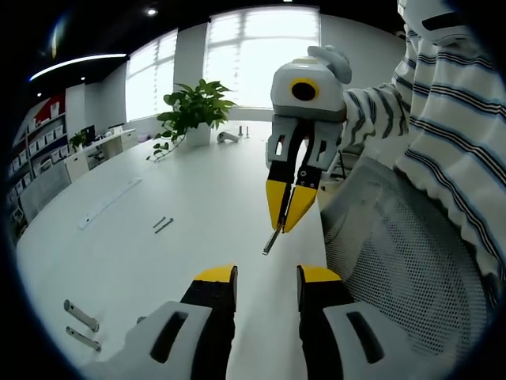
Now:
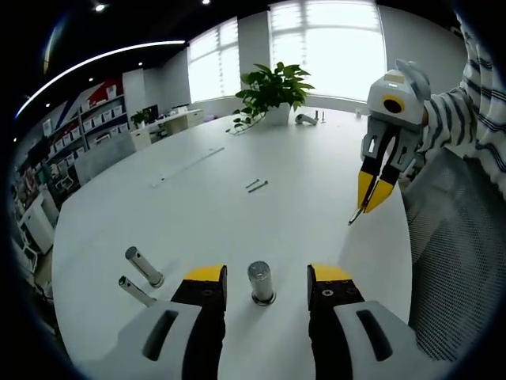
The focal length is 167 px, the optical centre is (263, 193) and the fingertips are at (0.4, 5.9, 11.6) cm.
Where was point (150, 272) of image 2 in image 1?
[87, 320]
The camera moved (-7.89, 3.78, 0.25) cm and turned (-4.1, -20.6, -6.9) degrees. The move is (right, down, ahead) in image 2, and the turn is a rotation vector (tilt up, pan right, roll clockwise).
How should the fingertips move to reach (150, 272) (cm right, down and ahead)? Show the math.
In image 1: (87, 320)
Lens distortion: too large to triangulate
Depth by eye ≈ 15.6 cm
Right of the camera ≈ -14.2 cm
Down from the camera ≈ 9.9 cm
From the fingertips = (right, down, depth) - fingertips = (-14.2, 9.9, 15.6) - (0.4, 5.9, 11.6) = (-14.6, 4.0, 4.0) cm
Would closing now pinch that exact spot? no
